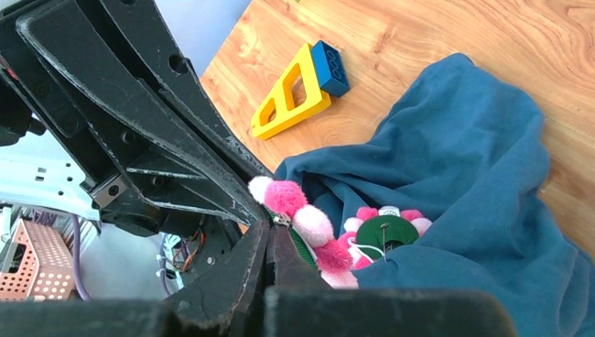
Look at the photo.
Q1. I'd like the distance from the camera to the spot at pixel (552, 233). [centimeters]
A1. The spot at pixel (552, 233) sits about 22.5 cm away.

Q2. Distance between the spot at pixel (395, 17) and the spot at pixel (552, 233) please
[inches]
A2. My estimate is 11.9 in.

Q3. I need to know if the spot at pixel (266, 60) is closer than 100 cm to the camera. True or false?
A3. True

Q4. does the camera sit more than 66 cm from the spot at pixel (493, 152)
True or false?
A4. False

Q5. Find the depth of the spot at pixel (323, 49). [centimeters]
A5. I'd estimate 46.5 cm.

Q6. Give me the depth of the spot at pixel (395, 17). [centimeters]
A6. 44.4 cm or so.

